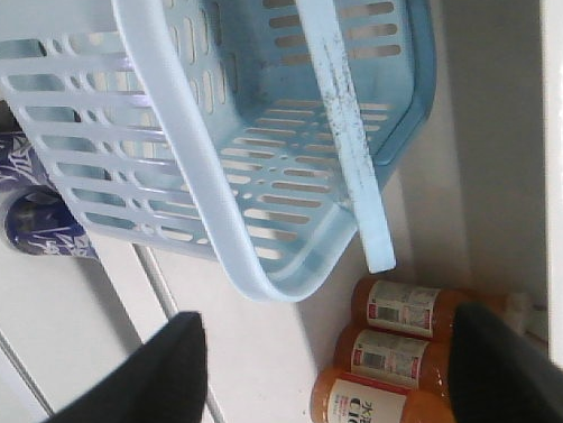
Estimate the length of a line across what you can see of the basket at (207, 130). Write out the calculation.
Real size: about 25.1 cm
Edge pixels: (25, 130), (415, 130)
Size in pixels = 415 - 25 = 390 px
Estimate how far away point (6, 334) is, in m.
0.635
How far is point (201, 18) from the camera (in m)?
0.435
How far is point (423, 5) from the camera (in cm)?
40.5
